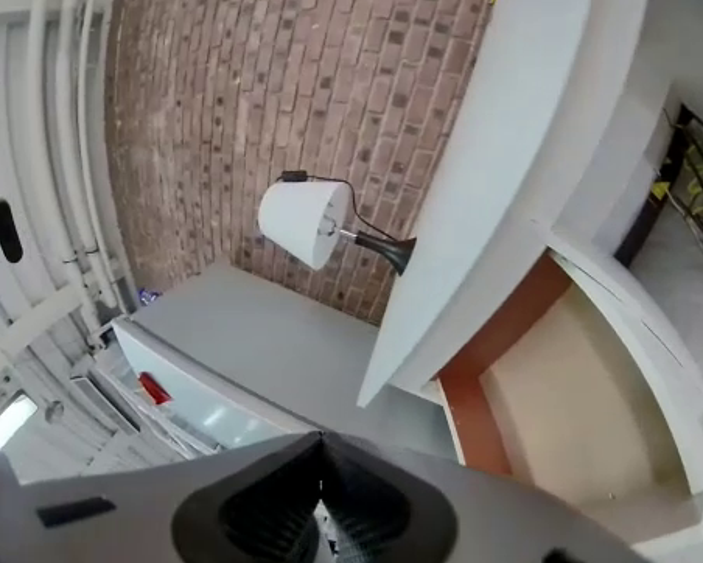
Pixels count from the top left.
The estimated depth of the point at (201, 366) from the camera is 55.9 centimeters.
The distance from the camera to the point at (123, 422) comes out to 157.4 centimeters.
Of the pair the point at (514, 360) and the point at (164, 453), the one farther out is the point at (164, 453).
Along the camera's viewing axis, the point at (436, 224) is 41.3 centimeters out.
